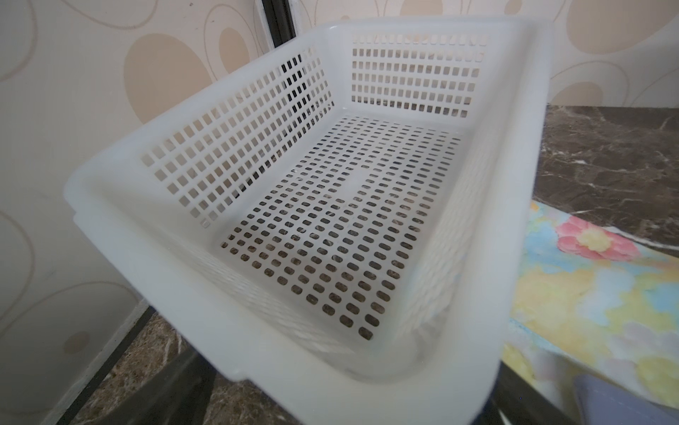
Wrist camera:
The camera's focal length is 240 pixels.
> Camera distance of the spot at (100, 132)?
That's 21.2cm.
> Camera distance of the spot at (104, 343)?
That's 22.4cm.
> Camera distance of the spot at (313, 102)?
That's 32.0cm.
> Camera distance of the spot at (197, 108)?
That's 20.6cm.
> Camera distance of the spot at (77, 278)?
That's 20.9cm.
